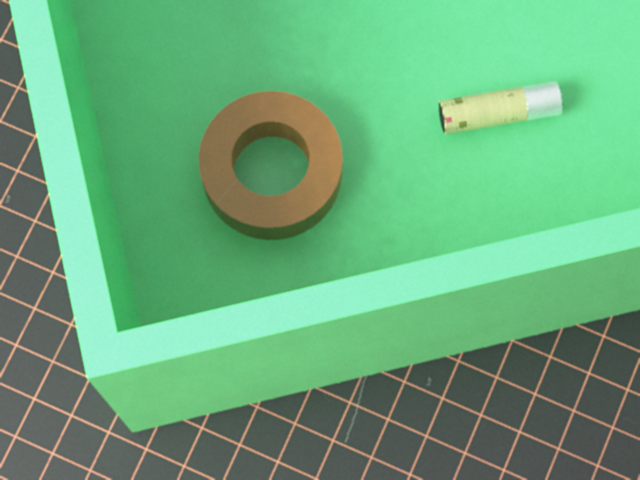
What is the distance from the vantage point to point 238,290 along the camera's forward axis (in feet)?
2.044

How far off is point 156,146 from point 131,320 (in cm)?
9.5

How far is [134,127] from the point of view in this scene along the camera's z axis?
0.642 metres

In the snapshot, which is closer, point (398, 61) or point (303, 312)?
point (303, 312)

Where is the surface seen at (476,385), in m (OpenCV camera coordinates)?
(0.064, 0.059, 0.617)

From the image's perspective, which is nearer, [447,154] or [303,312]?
[303,312]

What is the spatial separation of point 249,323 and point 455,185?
0.165 metres

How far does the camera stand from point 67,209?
511 millimetres

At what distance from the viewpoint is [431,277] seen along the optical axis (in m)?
0.504

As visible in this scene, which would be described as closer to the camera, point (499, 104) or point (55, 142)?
point (55, 142)

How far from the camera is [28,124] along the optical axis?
64.8 cm

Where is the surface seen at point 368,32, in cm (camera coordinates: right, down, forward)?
(2.1, -8.9, 65.4)

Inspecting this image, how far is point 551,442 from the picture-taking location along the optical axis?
61.0 cm

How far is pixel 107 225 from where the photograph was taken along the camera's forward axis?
1.864 ft

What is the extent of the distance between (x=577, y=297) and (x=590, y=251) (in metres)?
0.063

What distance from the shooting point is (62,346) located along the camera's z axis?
24.47 inches

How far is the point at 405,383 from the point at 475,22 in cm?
16.0

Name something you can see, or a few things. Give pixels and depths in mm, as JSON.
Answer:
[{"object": "battery", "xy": [500, 107], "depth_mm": 629}]
